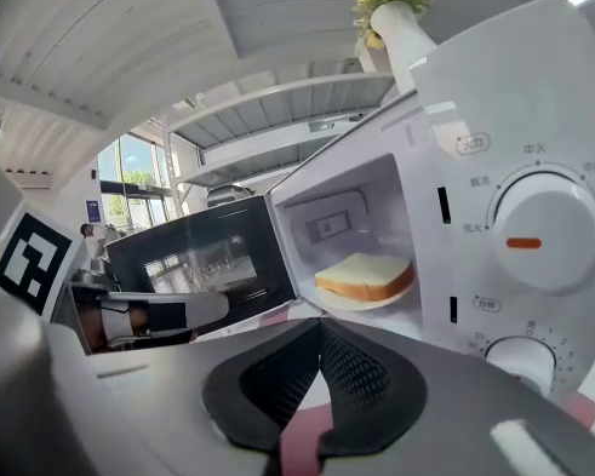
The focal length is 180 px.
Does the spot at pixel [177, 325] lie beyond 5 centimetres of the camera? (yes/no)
Yes

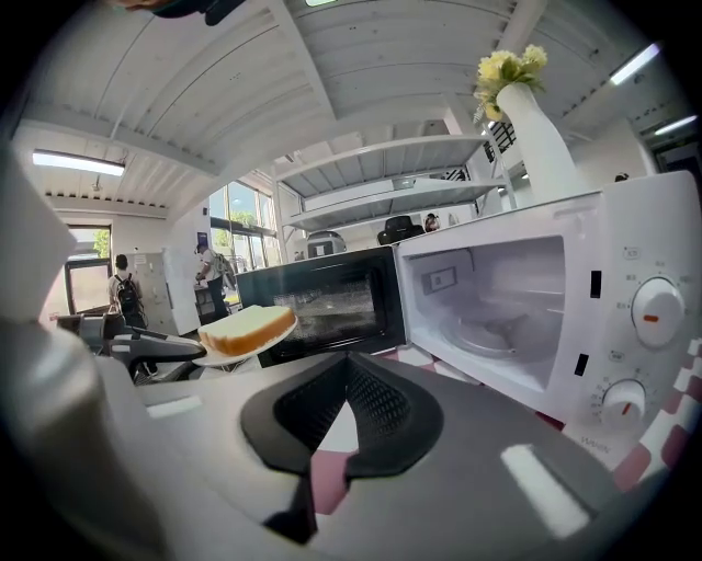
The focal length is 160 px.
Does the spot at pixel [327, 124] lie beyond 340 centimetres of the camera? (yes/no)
No

